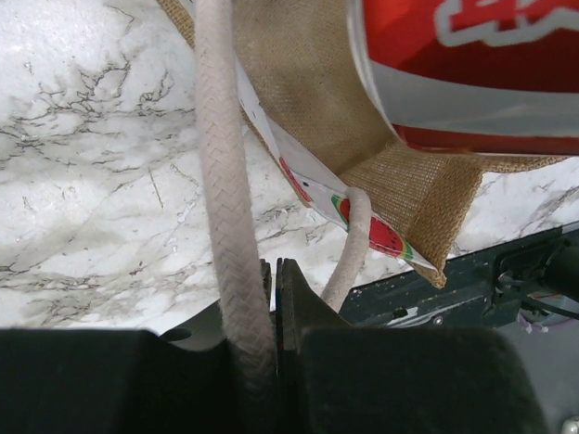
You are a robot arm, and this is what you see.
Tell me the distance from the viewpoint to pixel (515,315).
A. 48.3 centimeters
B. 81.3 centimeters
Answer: A
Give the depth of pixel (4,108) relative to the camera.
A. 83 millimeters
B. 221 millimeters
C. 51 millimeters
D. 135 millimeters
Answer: B
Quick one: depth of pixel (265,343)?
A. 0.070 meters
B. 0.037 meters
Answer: A
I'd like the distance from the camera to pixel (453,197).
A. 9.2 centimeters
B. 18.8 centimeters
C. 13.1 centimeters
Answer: B
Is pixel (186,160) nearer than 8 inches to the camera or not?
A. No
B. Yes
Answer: A
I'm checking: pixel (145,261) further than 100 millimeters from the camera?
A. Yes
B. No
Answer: A
